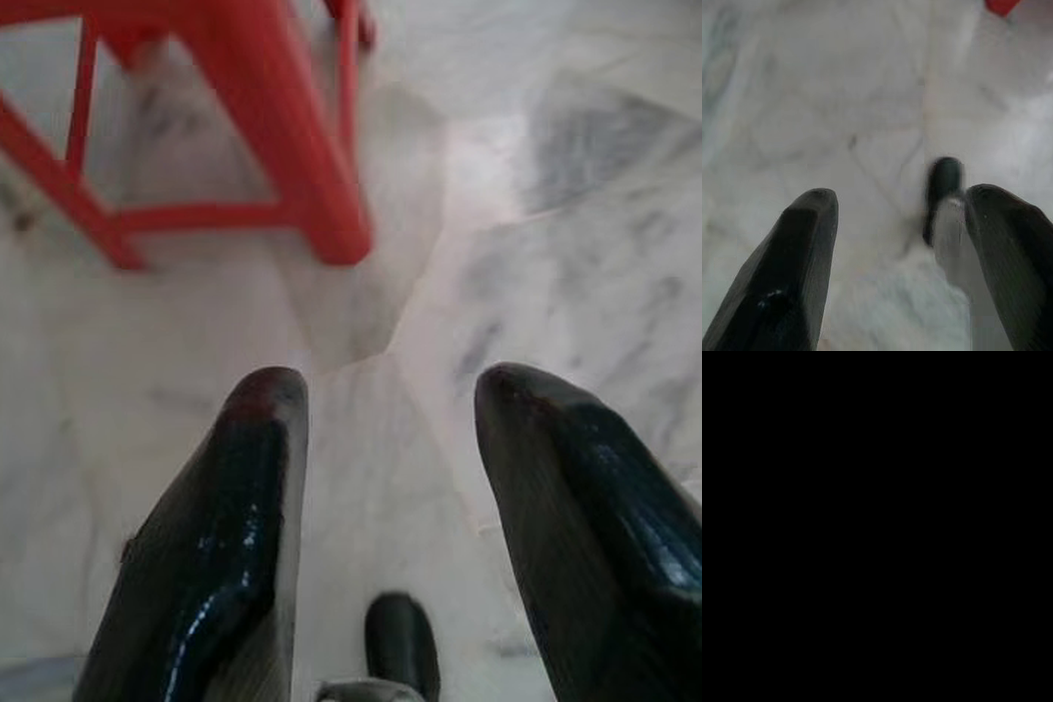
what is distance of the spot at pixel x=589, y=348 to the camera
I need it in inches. ~27.0 inches
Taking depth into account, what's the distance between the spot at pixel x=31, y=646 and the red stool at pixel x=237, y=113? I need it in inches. ~28.2 inches
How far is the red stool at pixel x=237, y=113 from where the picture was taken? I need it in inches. ~17.1 inches
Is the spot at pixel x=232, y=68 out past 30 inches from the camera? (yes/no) no
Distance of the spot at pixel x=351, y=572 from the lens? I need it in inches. ~26.1 inches
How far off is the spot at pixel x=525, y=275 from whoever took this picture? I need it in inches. ~27.8 inches
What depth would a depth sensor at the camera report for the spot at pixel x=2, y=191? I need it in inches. ~32.6 inches
